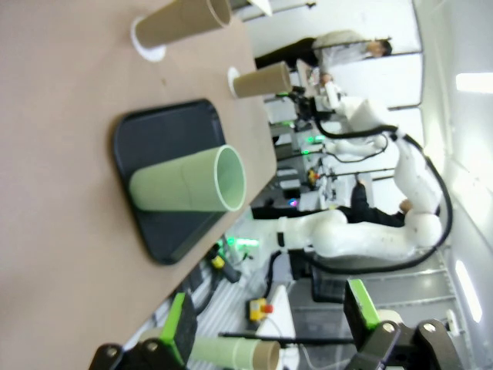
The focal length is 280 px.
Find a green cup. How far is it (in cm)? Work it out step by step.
Location: (188, 179)
Endpoints: (185, 155), (187, 211)
Span in pixels = sqrt((187 - 185)^2 + (211 - 155)^2) = 56 px
Actual span ≈ 7.5 cm
Depth = focal length * actual span / span in pixels = 280 * 7.5 / 56 = 37.5 cm
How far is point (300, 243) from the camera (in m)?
0.936
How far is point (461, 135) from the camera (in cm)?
297.8
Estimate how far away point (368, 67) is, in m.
3.183
